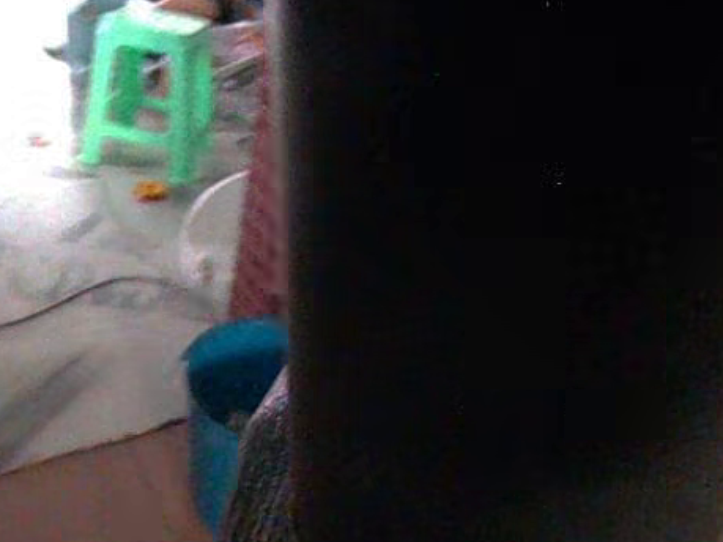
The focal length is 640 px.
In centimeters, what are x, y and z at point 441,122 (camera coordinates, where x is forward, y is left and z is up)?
(4.9, -0.6, 1.1)

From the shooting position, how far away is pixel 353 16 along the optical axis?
49mm

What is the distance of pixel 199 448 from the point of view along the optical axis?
34.55 inches

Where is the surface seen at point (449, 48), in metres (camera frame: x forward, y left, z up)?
(0.048, -0.007, 0.017)

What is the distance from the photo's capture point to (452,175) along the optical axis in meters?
0.050

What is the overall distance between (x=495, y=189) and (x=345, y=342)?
21mm

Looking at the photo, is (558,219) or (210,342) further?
(210,342)

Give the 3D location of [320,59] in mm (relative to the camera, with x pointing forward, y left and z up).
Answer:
(52, 3, 17)

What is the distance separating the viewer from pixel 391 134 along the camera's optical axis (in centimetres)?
5.1

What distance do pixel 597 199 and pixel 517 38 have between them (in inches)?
0.54

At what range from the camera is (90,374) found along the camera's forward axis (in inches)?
45.46

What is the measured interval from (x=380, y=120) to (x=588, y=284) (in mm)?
22

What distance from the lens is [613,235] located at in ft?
0.165

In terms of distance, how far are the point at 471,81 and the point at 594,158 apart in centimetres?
1.1

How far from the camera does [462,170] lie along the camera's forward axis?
50mm

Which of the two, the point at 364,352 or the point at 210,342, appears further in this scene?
the point at 210,342

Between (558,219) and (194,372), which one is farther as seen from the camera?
(194,372)

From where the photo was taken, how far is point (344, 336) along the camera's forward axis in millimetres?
60

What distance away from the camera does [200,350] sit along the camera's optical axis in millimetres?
923
